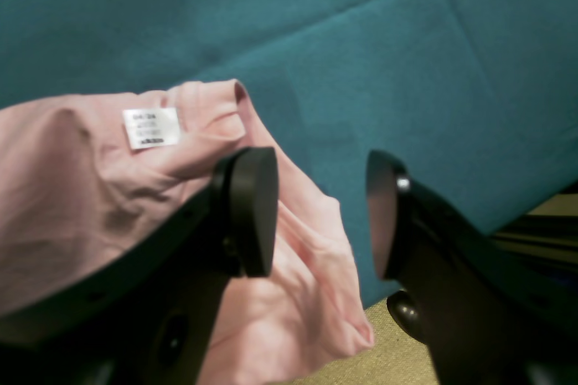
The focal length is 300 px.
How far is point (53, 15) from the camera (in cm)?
16.7
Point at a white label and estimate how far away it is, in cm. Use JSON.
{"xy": [153, 126], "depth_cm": 14.0}
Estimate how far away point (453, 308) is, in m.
0.069
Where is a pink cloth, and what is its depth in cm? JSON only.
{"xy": [68, 194], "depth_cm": 13.2}
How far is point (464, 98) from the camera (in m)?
0.200
